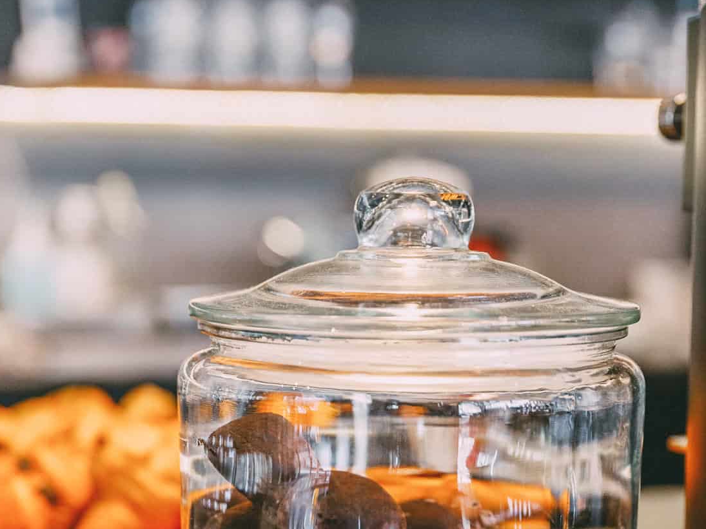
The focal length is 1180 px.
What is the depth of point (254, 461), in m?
0.578
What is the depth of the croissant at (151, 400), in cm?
122.0
